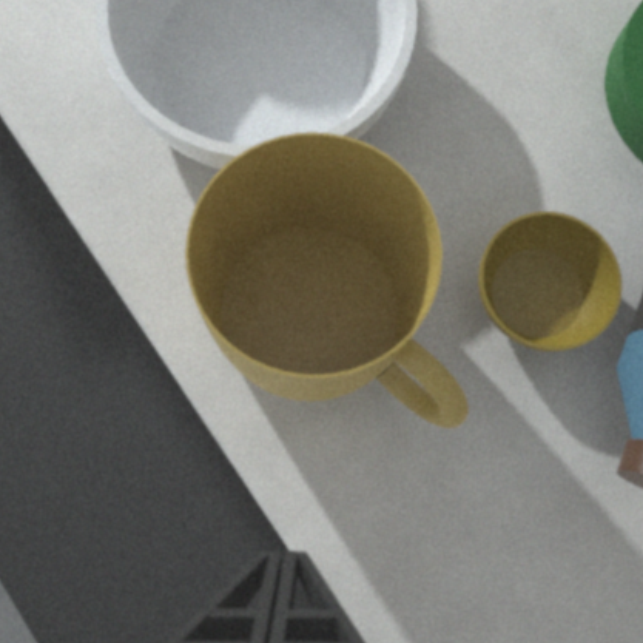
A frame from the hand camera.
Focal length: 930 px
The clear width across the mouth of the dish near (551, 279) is 5.5 centimetres.
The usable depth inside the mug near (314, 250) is 8.4 centimetres.
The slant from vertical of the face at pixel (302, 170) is 1°.
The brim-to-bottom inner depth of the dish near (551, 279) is 2.1 centimetres.
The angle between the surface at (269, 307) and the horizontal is 0°.
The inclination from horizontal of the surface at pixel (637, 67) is 0°.
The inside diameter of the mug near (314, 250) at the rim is 8.3 centimetres.
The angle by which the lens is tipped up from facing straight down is 13°.
